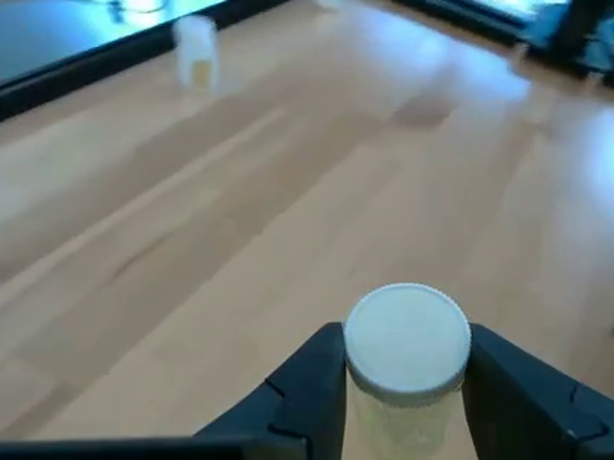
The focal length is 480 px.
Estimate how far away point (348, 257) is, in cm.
35.8
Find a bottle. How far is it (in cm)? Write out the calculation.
Pixel: (195, 28)
Edges: (176, 55), (217, 51)
Apparent span = sqrt((217 - 176)**2 + (55 - 51)**2) = 41 px
Physical span ~ 3.7 cm
Distance from the camera = focal length * physical span / apparent span = 480 * 3.7 / 41 = 43.3 cm
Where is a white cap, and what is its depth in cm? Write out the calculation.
Pixel: (406, 327)
Edges: (407, 283), (407, 405)
Apparent span = 405 - 283 = 122 px
Physical span ~ 2.7 cm
Distance from the camera = focal length * physical span / apparent span = 480 * 2.7 / 122 = 10.6 cm
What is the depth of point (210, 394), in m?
0.269
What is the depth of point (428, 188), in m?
0.430
